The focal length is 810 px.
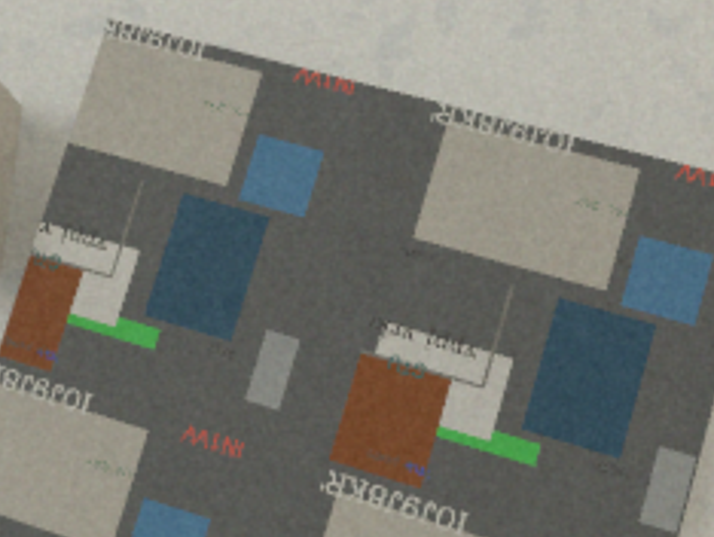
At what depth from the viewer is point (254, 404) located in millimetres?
154

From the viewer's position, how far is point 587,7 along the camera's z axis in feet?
0.64

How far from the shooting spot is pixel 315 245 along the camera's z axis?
0.16m

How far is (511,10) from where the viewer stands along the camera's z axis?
0.638 ft

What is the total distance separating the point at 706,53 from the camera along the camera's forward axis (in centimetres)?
19.4
